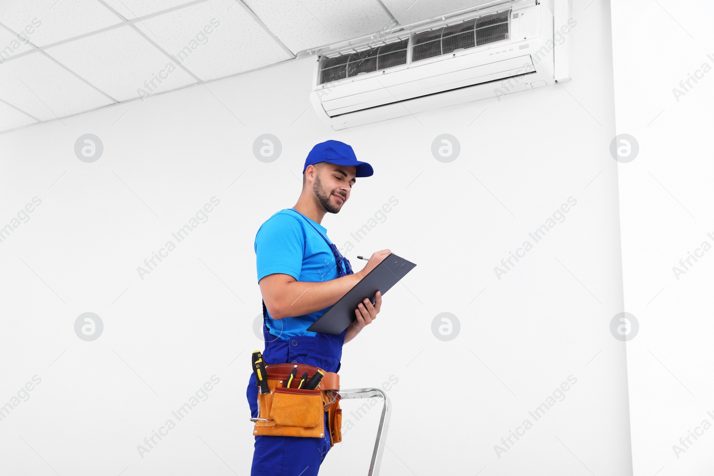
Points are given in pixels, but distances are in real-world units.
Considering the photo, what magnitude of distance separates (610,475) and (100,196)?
10.5 feet

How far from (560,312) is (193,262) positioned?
1.98 metres

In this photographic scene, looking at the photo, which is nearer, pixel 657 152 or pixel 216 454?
pixel 657 152

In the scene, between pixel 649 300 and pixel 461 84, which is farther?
pixel 461 84

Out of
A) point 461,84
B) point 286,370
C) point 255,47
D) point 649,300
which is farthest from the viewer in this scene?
point 255,47

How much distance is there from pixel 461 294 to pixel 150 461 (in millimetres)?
1896

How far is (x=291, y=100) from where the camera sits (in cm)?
320

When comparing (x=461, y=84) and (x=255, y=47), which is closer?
(x=461, y=84)

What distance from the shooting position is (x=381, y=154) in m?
2.87

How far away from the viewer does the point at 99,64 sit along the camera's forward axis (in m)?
3.31

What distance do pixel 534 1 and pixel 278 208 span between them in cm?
160

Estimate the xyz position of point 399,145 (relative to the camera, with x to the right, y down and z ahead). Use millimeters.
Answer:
(211, -464, 2836)

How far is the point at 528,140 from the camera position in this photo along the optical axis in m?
2.54

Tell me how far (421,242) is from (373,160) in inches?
20.0

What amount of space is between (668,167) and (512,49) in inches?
30.6

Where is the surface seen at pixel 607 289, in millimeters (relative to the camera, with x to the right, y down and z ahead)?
(992, 205, 2250)

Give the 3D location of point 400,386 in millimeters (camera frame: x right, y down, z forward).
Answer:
(197, 666, 2543)

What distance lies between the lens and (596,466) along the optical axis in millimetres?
2115

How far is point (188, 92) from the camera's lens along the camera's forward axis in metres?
3.51

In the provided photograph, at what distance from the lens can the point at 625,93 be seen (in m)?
2.32

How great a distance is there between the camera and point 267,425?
1.25 m

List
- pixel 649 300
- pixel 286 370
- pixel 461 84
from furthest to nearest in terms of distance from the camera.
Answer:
pixel 461 84, pixel 649 300, pixel 286 370

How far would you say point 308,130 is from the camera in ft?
10.2
